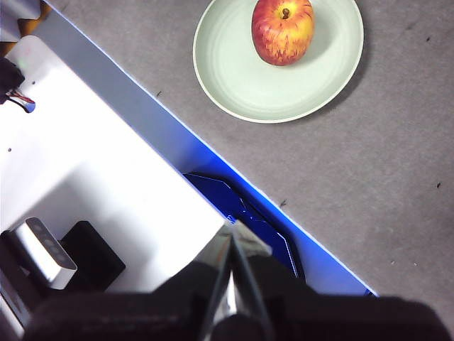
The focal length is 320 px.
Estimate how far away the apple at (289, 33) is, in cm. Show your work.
Real size ~ 6.6 cm
Edges: (252, 33), (313, 33)
Size in pixels = 313 - 252 = 61 px
Depth = focal length * real size / size in pixels = 320 * 6.6 / 61 = 34.6 cm
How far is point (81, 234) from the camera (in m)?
0.398
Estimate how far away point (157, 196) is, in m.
0.400
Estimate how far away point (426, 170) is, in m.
0.341
